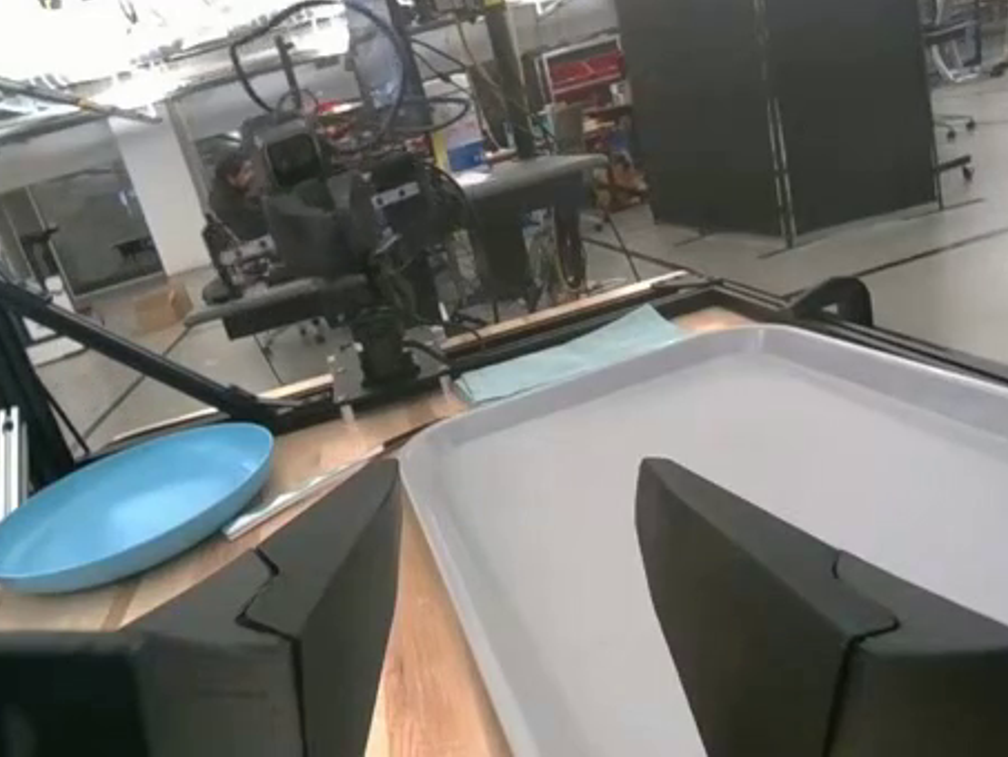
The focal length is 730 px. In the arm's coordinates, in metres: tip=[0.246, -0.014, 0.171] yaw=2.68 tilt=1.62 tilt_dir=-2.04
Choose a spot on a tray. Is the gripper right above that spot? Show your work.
Tray: at (977, 486)
Spot straight below the gripper: below the image
Error right in the image ≈ 0.245 m
Error up in the image ≈ 0.259 m
Image right, in the arm's axes = (cos(yaw), sin(yaw)) = (cos(2.68), sin(2.68)) = (-0.895, 0.445)
Image up, in the arm's axes = (-sin(yaw), cos(yaw)) = (-0.445, -0.895)
Move = error right × image right + error up × image up = 0.245 × (-0.895, 0.445) + 0.259 × (-0.445, -0.895) = (-0.335, -0.123) m
Target = tip + move = (0.246, -0.014) + (-0.335, -0.123) = (-0.089, -0.137) m
Length of the move = √((-0.335)² + (-0.123)²) = 0.357 m
Lined up (within 0.02 m)? 0.357 ≥ 0.02, so no
